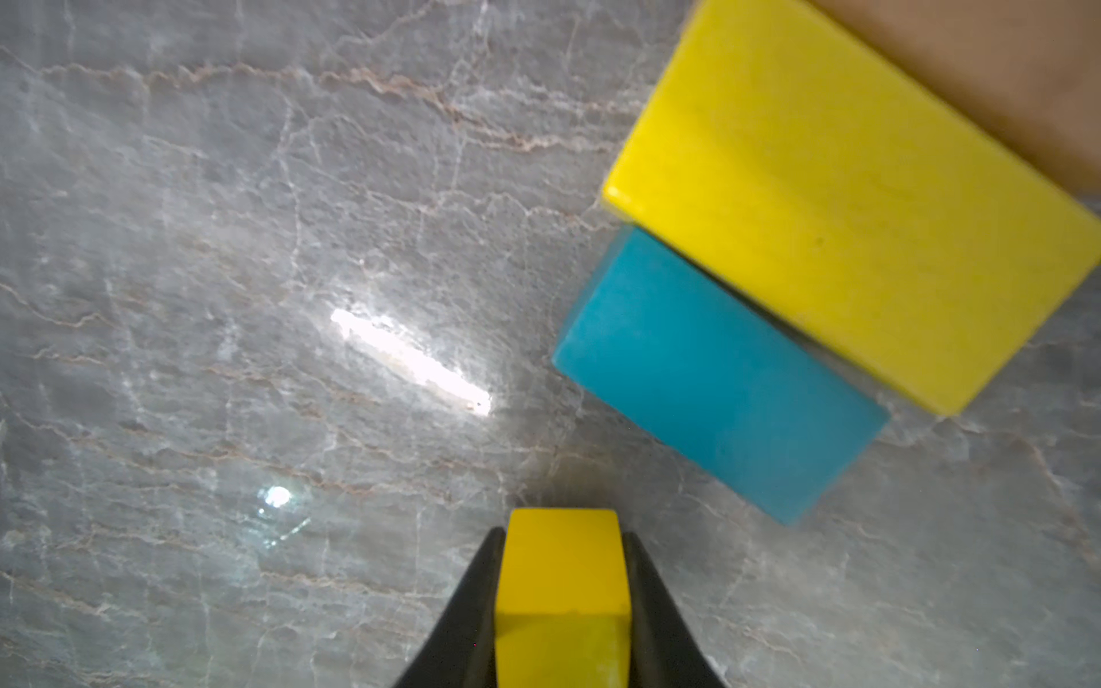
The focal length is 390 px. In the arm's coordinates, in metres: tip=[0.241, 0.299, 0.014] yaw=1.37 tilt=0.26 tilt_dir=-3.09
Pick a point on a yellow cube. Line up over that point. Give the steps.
Yellow cube: at (563, 571)
Going straight down, the gripper lands at: (560, 555)
Offset right in the picture ~ 0.001 m
Offset up in the picture ~ 0.008 m, after correcting for the viewing angle (in raw pixels, the point is below the landing spot)
Picture right, in the arm's axes = (cos(yaw), sin(yaw)) = (cos(1.37), sin(1.37)) = (0.199, 0.980)
Picture up, in the arm's axes = (-sin(yaw), cos(yaw)) = (-0.980, 0.199)
Move = offset right * picture right + offset up * picture up = 0.001 * (0.199, 0.980) + 0.008 * (-0.980, 0.199) = (-0.008, 0.003) m
Target = tip + move = (0.241, 0.299) + (-0.008, 0.003) = (0.233, 0.302) m
Distance to move = sqrt((-0.008)**2 + 0.003**2) = 0.009 m
Lined up before the move (within 0.02 m)? 0.009 < 0.02, so yes
